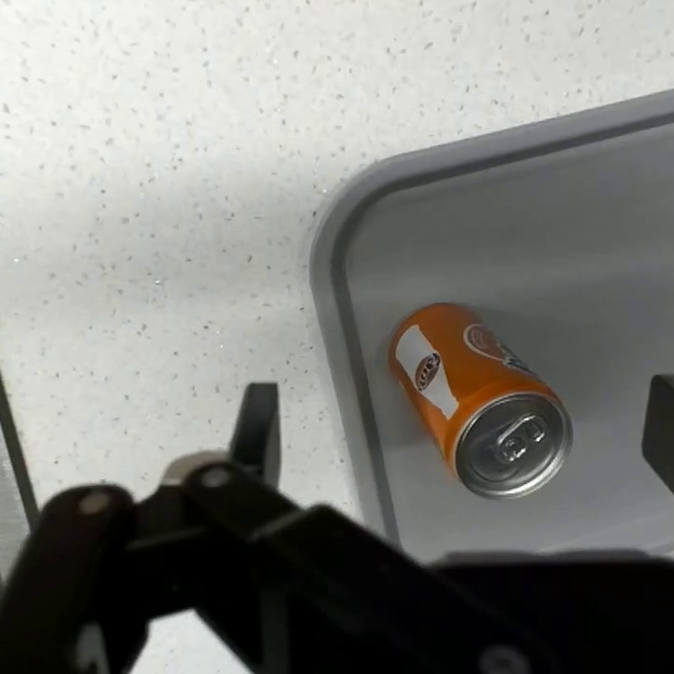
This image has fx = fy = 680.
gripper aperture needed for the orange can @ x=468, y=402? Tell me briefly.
Around 0.052 m across.
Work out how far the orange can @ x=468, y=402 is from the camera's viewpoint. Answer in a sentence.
I'd estimate 0.290 m.
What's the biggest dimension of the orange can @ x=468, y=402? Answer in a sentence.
I'd say 0.112 m.
